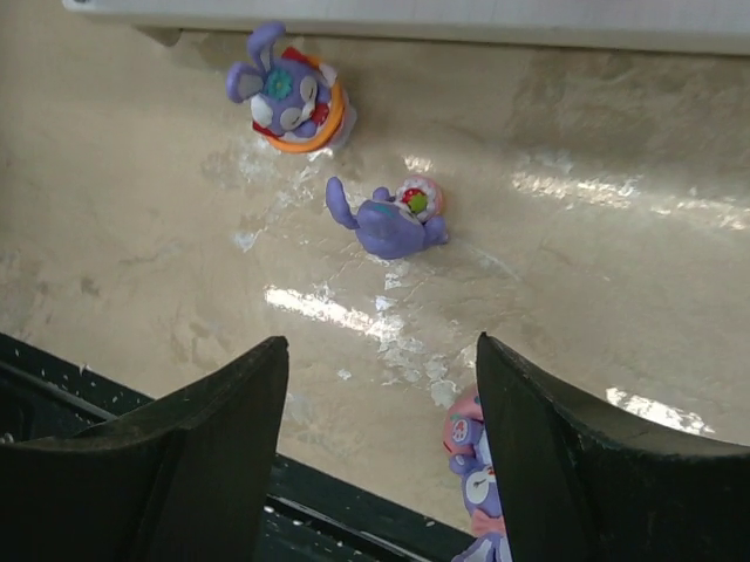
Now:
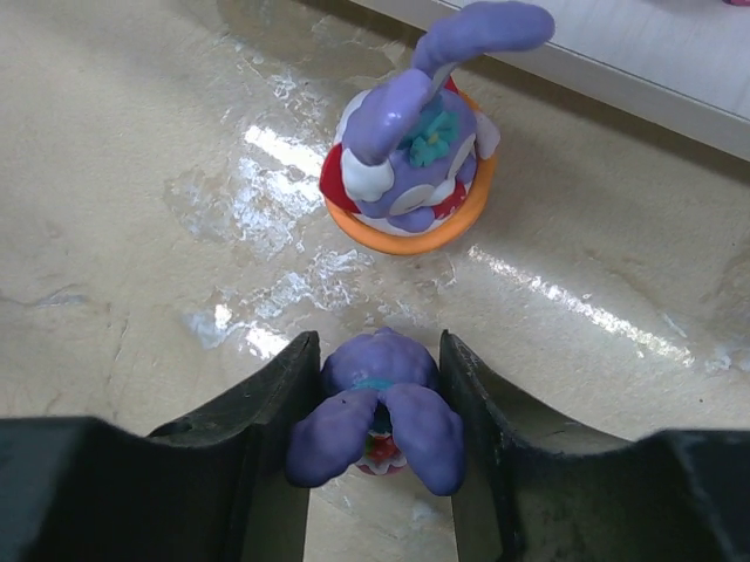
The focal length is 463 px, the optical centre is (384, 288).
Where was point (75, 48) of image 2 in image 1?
[136, 106]
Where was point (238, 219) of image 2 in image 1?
[243, 172]
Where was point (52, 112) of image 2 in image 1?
[134, 147]
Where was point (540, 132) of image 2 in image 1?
[389, 60]
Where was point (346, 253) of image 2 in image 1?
[303, 170]
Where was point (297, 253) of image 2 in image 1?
[278, 179]
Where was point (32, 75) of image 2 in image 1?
[119, 130]
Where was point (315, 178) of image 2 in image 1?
hidden
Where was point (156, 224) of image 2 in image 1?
[203, 190]
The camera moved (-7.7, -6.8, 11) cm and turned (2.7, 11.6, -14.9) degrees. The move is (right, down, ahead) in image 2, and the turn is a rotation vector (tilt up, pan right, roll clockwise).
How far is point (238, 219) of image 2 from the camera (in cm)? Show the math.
Same point in image 1: (243, 172)
Lens distortion: small
Corrected for the turn = (243, 172) rotated by (-2.7, -11.6, 14.9) degrees = (172, 139)
Disparity in y = 139 - 219 = -80 px
Pixels from centre = 139 - 288 = -149 px
Depth = (focal length × move down - pixels from centre × move ahead) / disparity = (463 × (-6.8) - (-149) × 11) / (-80) = (-3148.4 - (-1639)) / (-80) = -1509.4 / (-80) = 18.9 cm
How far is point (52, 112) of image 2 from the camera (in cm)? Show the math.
Same point in image 1: (134, 147)
Lens distortion: small
Corrected for the turn = (134, 147) rotated by (-2.7, -11.6, 14.9) degrees = (54, 74)
Disparity in y = 74 - 112 = -38 px
Pixels from centre = 74 - 288 = -214 px
Depth = (focal length × move down - pixels from centre × move ahead) / disparity = (463 × (-6.8) - (-214) × 11) / (-38) = (-3148.4 - (-2354)) / (-38) = -794.4 / (-38) = 20.9 cm
